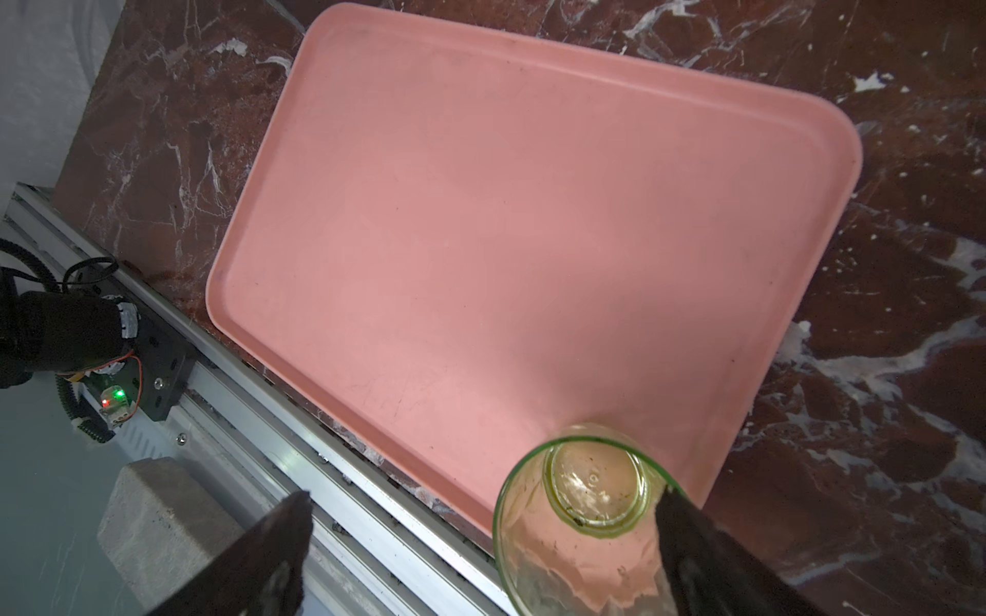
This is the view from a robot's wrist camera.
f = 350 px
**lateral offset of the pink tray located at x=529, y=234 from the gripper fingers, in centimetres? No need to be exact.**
right: 3 cm

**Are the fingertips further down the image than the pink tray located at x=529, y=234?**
yes

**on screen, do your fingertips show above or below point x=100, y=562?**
above

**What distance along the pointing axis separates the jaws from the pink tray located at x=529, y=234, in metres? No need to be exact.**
0.16 m

